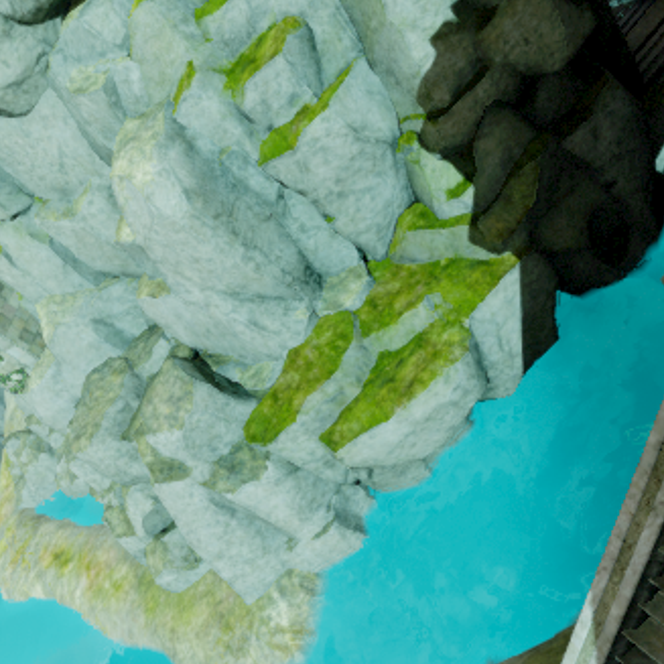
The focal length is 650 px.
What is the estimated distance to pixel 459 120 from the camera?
1260cm

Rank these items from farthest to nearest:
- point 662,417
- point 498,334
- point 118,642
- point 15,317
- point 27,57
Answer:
point 15,317, point 118,642, point 27,57, point 498,334, point 662,417

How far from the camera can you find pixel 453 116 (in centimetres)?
1256

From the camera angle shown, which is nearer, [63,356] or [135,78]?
[135,78]

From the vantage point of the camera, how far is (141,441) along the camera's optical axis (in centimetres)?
1402

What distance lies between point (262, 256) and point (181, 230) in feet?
6.06

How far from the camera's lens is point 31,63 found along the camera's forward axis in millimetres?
14231

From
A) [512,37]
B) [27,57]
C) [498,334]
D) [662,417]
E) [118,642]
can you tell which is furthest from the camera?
[118,642]

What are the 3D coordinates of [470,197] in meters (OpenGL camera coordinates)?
(2.46, 2.36, -12.92)

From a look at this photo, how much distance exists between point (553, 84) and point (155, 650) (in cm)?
1610

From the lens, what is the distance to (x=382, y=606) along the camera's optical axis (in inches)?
533

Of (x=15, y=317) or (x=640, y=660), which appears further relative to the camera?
(x=15, y=317)

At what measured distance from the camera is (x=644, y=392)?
511 inches

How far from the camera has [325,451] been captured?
44.2 feet

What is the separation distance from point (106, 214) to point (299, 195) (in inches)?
204

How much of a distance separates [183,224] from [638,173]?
8621mm

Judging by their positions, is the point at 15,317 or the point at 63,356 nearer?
the point at 63,356

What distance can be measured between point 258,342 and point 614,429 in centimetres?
723

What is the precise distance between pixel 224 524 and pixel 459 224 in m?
7.91

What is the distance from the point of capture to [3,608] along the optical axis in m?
24.9

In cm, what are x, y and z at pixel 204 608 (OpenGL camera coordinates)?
(-329, -708, -1552)

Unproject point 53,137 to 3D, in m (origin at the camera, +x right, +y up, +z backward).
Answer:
(-6.50, 4.42, -15.22)

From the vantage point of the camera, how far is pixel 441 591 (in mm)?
12912
